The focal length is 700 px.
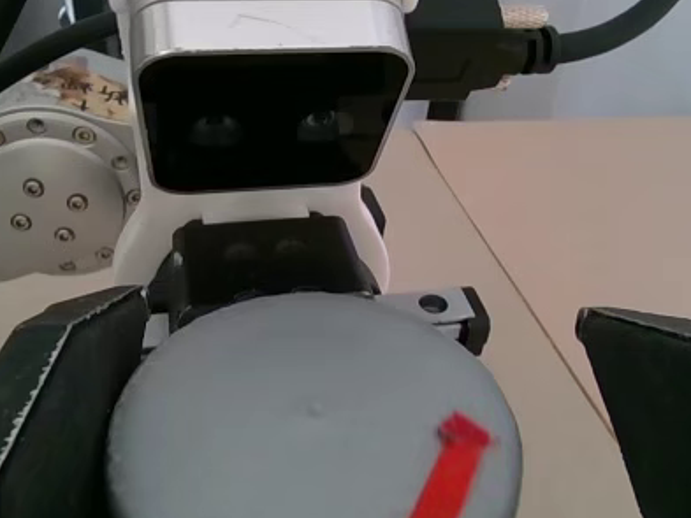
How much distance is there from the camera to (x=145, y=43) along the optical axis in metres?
0.096

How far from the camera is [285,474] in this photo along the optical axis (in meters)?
0.073

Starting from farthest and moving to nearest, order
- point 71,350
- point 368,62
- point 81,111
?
point 81,111, point 368,62, point 71,350

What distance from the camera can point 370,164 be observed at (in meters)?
0.132

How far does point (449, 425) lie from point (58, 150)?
0.140 m

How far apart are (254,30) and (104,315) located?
4.5 cm

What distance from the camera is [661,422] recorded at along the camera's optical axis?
8.3 centimetres

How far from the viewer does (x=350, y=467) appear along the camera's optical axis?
0.245ft

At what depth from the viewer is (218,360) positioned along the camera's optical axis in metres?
0.086

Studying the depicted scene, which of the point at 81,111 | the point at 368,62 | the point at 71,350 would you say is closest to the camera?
the point at 71,350

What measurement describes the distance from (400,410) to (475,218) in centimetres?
48.5

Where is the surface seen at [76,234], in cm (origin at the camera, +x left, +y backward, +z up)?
(7.8, -19.9, 0.7)

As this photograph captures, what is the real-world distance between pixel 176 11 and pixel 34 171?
0.341 ft

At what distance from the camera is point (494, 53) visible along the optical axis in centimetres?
13.2

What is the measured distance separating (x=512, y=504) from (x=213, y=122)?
0.235ft

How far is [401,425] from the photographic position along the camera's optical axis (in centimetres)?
7.9

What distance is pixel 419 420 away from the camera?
0.080 meters

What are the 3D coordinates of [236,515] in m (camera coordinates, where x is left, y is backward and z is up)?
(0.011, -0.070, -0.026)

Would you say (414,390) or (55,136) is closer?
(414,390)

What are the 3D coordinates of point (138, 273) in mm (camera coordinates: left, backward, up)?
(45, -150, -3)

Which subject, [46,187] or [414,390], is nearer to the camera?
[414,390]

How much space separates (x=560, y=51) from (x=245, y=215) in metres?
0.068
